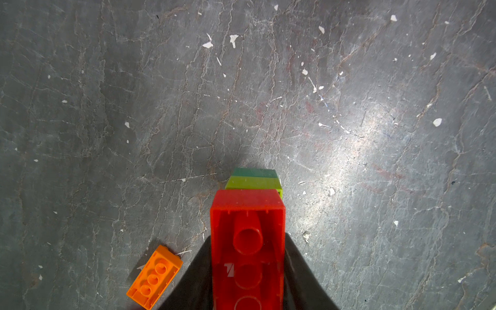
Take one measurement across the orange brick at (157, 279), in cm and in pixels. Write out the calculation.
True size ≈ 3.1 cm
Endpoints: (143, 269), (167, 286)
Size in pixels = sqrt((167 - 143)^2 + (286 - 269)^2) = 29 px
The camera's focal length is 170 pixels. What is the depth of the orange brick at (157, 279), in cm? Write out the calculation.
Distance = focal length * true size / size in pixels = 170 * 3.1 / 29 = 18.2 cm
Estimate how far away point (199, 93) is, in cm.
16.8
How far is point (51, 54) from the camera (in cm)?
17.1
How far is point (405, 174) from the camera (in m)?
0.166
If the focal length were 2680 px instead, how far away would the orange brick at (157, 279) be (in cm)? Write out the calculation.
Distance = focal length * true size / size in pixels = 2680 * 3.1 / 29 = 286.5 cm
